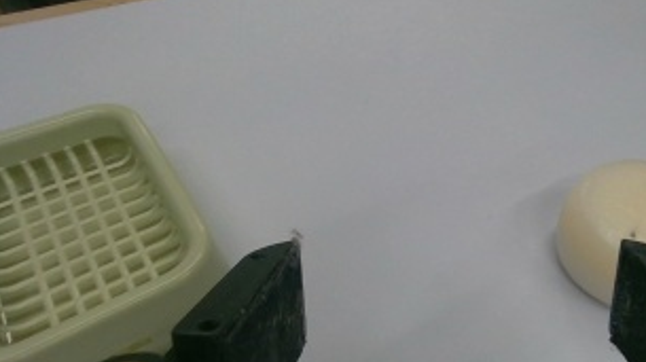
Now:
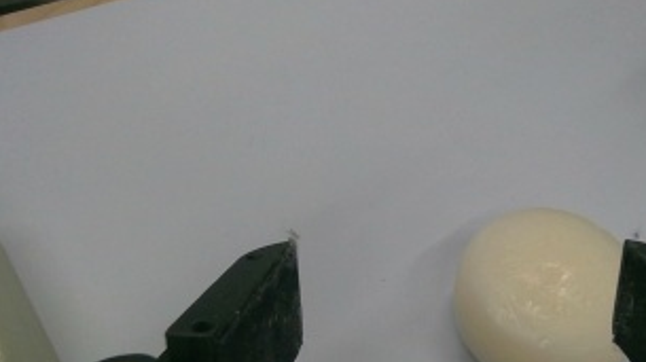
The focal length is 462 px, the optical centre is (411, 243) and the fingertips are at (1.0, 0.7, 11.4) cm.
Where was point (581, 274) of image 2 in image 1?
out of view
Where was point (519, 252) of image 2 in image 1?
[622, 197]
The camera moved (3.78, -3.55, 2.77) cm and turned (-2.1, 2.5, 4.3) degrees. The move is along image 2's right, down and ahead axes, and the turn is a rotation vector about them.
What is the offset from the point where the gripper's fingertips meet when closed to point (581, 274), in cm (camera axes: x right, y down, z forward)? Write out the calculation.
In image 1: out of view, so can't triangulate
Depth by eye ≈ 15.9 cm
Right of the camera = (x − centre x) × depth ÷ focal length = (581 − 411) × 15.9 ÷ 462 = 5.9 cm
Down from the camera = (y − centre y) × depth ÷ focal length = (274 − 243) × 15.9 ÷ 462 = 1.1 cm
From the fingertips = (right, down, depth) − fingertips = (5.9, 1.1, 15.9) − (1.0, 0.7, 11.4) = (4.9, 0.4, 4.5) cm
Between the fingers? no
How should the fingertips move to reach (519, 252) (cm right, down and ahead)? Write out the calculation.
In image 1: (622, 197)
Lens distortion: small
Without the rotation = (622, 197) rotated by (2.1, -2.5, -4.3) degrees = (594, 166)
Parallax in y = 166 − 252 = -86 px
Pixels from centre = 166 − 243 = -77 px
Depth = (focal length × move down − pixels from centre × move ahead) ÷ parallax = (462 × (-3.55) − (-77) × 2.77) ÷ (-86) = (-1640.1 − (-213.29)) ÷ (-86) = -1426.81 ÷ (-86) = 16.6 cm
Right of the camera = (x − centre x) × depth ÷ focal length = (519 − 411) × 16.6 ÷ 462 = 3.9 cm
Down from the camera = (y − centre y) × depth ÷ focal length = (252 − 243) × 16.6 ÷ 462 = 0.3 cm
From the fingertips = (right, down, depth) − fingertips = (3.9, 0.3, 16.6) − (1.0, 0.7, 11.4) = (2.9, -0.4, 5.2) cm
Between the fingers? no
